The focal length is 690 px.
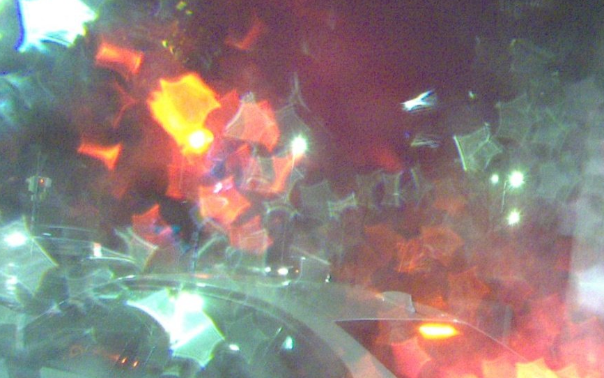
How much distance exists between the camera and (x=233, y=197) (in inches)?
519

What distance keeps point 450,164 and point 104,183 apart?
2110 centimetres

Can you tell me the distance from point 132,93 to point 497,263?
63.1 metres

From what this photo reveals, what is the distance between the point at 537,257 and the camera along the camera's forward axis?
15558 mm

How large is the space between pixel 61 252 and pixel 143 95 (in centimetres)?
4452

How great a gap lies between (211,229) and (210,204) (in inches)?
17.4

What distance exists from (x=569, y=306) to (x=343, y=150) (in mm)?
19987

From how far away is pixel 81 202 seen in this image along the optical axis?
177 feet

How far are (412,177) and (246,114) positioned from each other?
128 feet

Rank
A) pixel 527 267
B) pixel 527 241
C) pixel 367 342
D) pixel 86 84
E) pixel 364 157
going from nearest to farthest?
pixel 367 342
pixel 527 267
pixel 527 241
pixel 364 157
pixel 86 84

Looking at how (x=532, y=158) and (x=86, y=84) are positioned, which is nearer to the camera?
(x=532, y=158)

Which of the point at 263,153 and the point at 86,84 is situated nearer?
the point at 86,84

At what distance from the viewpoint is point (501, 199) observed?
35.7 metres

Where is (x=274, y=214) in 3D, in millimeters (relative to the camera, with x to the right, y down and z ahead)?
(-2551, 2539, 71285)

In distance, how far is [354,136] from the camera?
1173 inches

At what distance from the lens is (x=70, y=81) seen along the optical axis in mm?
61073

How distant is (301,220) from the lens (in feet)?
258

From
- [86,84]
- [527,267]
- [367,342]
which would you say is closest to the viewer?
[367,342]

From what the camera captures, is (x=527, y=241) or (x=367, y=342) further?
(x=527, y=241)

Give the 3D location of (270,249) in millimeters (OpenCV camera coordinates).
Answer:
(-2888, 5657, 67530)

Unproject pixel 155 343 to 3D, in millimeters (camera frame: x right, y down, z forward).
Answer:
(-839, 867, 4117)

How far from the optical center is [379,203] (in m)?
29.2

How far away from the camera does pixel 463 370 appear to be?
2.83 m
